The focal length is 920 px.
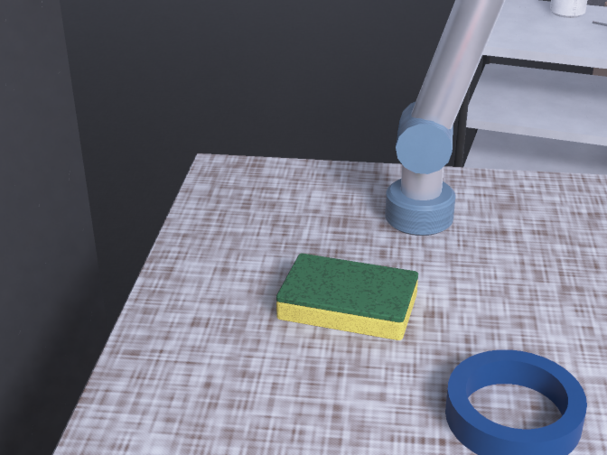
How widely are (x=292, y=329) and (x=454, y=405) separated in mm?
175

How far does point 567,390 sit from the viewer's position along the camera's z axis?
2.257ft

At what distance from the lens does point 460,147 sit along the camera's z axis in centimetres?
171.9

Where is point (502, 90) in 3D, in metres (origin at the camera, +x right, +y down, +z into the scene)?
(0.395, -0.271, 1.807)

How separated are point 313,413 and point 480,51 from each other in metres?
0.36

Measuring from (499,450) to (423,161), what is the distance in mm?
320

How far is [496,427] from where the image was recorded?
65.5 centimetres

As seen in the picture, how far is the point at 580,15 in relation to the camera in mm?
1743

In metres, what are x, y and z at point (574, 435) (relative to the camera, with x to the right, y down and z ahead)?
(0.196, 0.151, 0.658)

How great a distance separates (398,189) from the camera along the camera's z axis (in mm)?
932

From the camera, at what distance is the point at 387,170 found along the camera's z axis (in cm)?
104.1

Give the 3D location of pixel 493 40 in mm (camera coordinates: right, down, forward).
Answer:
(342, -337, 1639)

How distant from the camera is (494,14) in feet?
2.66

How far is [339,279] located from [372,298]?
0.131 feet

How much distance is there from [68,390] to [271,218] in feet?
1.19

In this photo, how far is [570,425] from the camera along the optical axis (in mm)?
656

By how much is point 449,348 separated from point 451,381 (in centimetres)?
7.3

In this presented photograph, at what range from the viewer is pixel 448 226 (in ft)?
3.04
